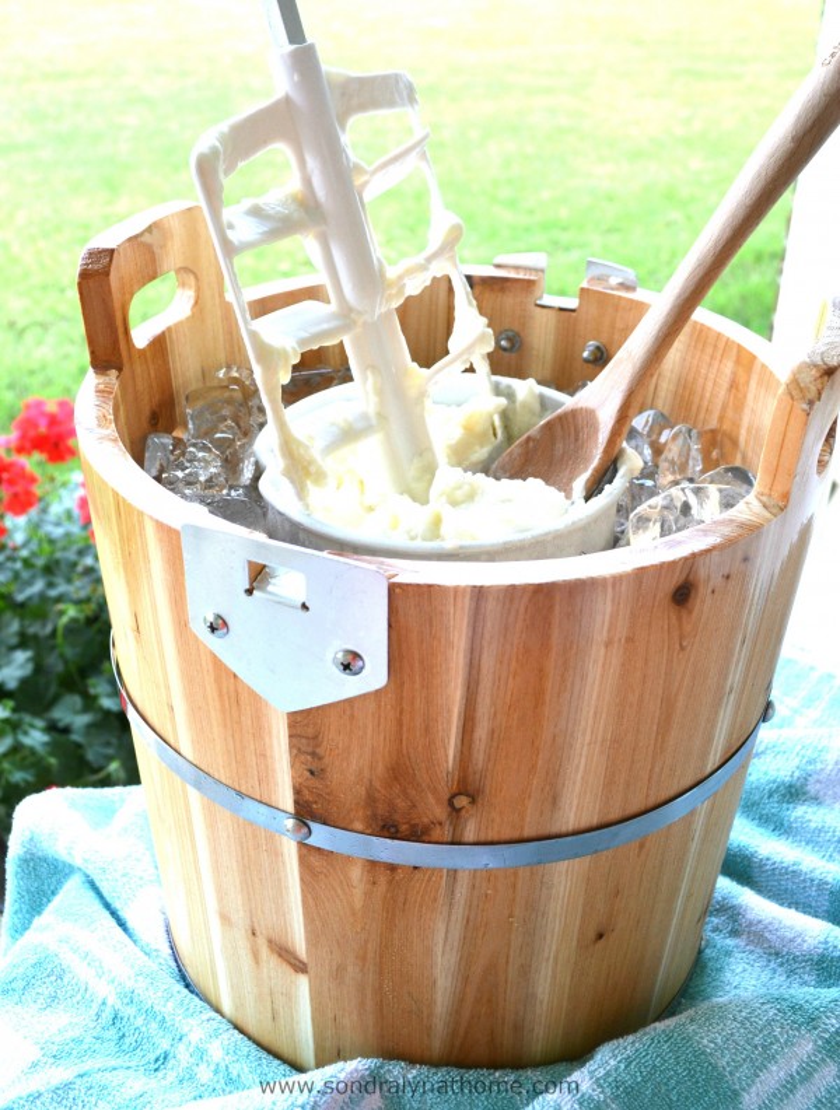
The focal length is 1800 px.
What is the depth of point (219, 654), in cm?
62.8
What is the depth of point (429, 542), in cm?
65.6
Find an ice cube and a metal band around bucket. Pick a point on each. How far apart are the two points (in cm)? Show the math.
Ice cube: at (679, 510), depth ≈ 69.5 cm
Metal band around bucket: at (424, 848), depth ≈ 65.2 cm
Offset across the image ≈ 15.8 cm
Depth offset = 69.5 − 65.2 = 4.3 cm
Distance = √(offset across the image² + depth offset²) = √(15.8² + 4.3²) = 16.4 cm
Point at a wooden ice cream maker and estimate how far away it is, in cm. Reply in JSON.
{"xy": [441, 693], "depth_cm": 61.3}
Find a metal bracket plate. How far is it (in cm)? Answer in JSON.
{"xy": [287, 616], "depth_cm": 61.2}
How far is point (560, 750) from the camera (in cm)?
63.4
